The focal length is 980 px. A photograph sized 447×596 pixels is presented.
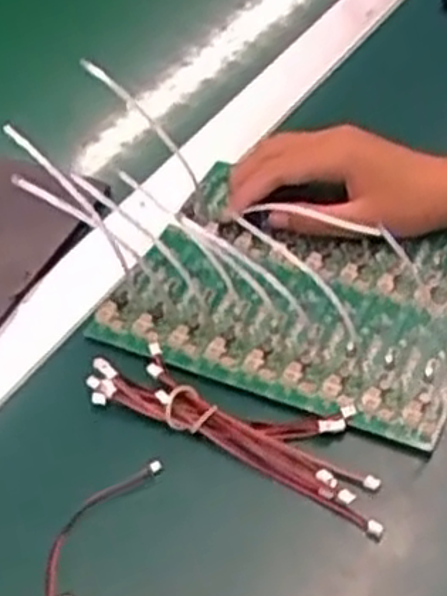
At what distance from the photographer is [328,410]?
0.492 meters

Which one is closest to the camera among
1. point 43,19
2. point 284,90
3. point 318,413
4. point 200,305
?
point 318,413

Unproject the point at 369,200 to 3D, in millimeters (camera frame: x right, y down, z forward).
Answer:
(84, -55, 563)

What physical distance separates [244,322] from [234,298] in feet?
0.054

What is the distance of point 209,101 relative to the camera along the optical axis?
2.332 m

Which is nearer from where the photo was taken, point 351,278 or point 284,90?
point 351,278

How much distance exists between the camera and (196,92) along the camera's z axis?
2305 millimetres

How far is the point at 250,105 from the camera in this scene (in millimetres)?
684

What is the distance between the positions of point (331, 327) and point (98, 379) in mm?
128

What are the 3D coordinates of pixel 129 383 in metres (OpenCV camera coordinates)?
(-0.047, 0.044, 0.497)

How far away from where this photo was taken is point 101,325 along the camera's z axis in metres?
0.534

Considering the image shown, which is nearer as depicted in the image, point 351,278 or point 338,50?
point 351,278

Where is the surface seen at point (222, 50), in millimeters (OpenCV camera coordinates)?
(1, -552, 2294)

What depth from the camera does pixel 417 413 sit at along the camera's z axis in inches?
19.20

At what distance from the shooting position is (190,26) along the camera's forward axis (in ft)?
6.152

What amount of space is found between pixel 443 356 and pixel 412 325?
2.7 cm

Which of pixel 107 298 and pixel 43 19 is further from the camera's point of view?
pixel 43 19

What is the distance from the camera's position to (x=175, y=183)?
0.643 metres

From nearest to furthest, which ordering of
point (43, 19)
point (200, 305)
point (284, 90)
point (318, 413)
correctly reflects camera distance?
point (318, 413) → point (200, 305) → point (284, 90) → point (43, 19)

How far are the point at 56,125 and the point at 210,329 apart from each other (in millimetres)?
1101

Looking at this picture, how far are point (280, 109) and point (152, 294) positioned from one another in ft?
0.660

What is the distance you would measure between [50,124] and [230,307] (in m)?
1.069

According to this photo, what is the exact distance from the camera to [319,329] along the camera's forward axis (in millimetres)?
532
